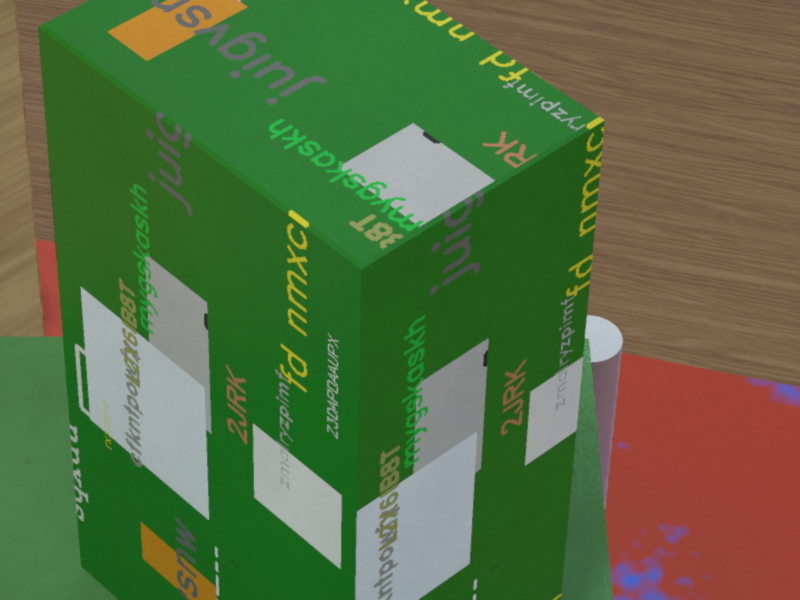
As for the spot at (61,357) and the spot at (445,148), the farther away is the spot at (61,357).
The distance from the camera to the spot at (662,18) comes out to 241.6 centimetres.
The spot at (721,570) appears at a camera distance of 103.3 centimetres.
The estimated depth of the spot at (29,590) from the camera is 69.9 centimetres.
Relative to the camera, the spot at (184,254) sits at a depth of 58.9 centimetres.
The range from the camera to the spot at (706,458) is 107.2 centimetres.
